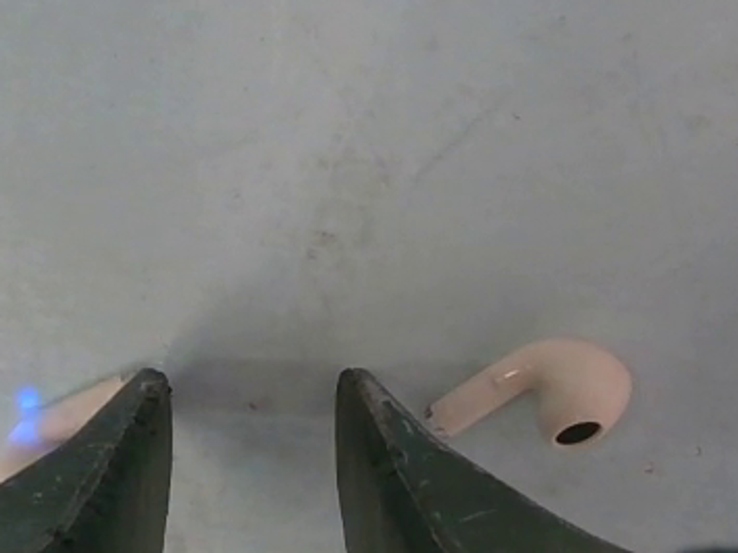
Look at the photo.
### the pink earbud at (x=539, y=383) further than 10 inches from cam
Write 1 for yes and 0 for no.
0

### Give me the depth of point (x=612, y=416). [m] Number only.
0.142

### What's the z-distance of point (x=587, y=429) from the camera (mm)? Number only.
140

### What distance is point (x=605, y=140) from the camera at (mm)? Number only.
145

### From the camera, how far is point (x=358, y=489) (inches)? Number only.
4.9

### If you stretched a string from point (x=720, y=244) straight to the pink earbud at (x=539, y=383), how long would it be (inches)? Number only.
1.4

